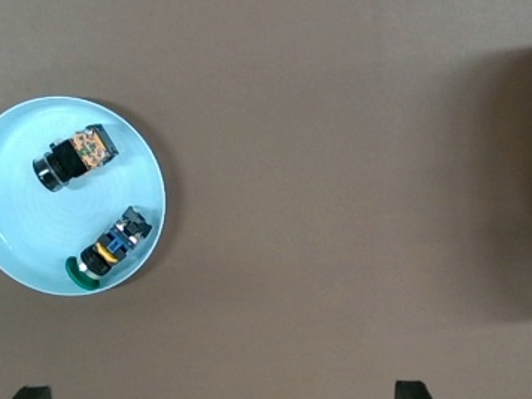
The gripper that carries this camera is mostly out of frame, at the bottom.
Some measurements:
- What is the current distance between the fingertips and the blue plate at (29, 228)?
A. 44.2 cm
B. 23.9 cm
- A
